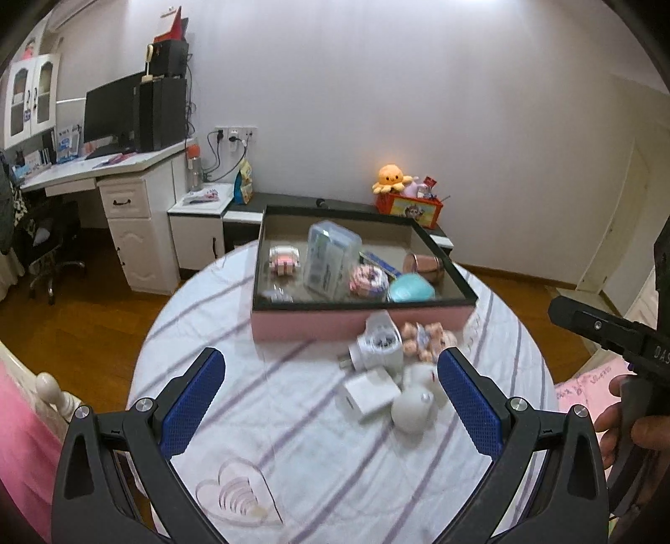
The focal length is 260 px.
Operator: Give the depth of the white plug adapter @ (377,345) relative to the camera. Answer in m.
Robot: 0.253 m or so.
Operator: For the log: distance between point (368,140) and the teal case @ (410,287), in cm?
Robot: About 122.3 cm apart.
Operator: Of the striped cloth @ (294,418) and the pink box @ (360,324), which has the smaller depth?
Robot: It looks like the striped cloth is nearer.
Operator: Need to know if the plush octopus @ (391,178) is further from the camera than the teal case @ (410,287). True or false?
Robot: true
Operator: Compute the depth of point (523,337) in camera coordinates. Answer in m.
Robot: The camera is 0.326 m from point (523,337).
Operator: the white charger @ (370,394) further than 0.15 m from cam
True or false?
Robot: true
